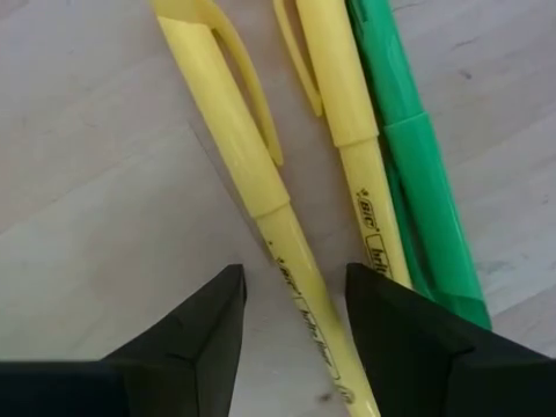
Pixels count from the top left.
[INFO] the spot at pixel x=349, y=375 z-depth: 3.9 inches
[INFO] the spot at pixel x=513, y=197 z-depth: 3.6 inches
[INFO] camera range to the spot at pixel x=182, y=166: 3.5 inches
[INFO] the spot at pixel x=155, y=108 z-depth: 3.3 inches
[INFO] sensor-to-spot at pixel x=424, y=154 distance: 3.5 inches
